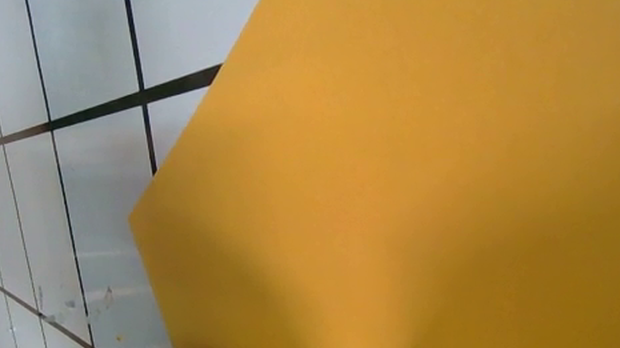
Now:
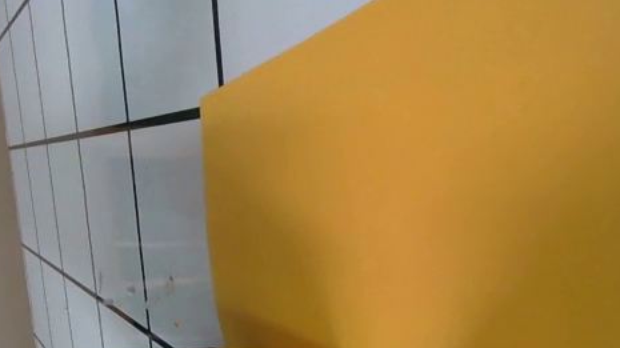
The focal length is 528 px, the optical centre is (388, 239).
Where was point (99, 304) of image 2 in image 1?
[42, 321]
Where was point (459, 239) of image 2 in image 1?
[405, 231]
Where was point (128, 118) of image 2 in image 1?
[50, 117]
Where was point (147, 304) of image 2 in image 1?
[88, 319]
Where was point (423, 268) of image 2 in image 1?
[368, 267]
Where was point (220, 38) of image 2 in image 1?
[133, 19]
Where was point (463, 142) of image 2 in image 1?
[401, 117]
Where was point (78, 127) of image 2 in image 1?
[1, 131]
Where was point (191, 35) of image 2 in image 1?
[103, 18]
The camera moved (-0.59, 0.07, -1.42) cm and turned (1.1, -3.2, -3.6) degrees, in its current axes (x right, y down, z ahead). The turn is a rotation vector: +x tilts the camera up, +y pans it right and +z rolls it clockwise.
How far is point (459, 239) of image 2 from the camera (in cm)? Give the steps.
Match in image 1: (405, 231)
Lens distortion: small
Without the rotation = (405, 231) rotated by (-1.1, 3.2, 3.6) degrees = (435, 243)
Parallax in x = 435 - 459 = -24 px
Pixels from centre = 435 - 388 = 47 px
Depth = (focal length × move right - pixels from centre × move ahead) / parallax = (528 × (-0.59) - 47 × (-1.42)) / (-24) = (-311.52 - (-66.74)) / (-24) = -244.78 / (-24) = 10.2 cm
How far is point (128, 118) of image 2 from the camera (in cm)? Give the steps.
Match in image 1: (50, 117)
Lens distortion: small
Without the rotation = (50, 117) rotated by (-1.1, 3.2, 3.6) degrees = (99, 112)
Parallax in x = 99 - 128 = -29 px
Pixels from centre = 99 - 388 = -289 px
Depth = (focal length × move right - pixels from centre × move ahead) / parallax = (528 × (-0.59) - (-289) × (-1.42)) / (-29) = (-311.52 - 410.38) / (-29) = -721.9 / (-29) = 24.9 cm
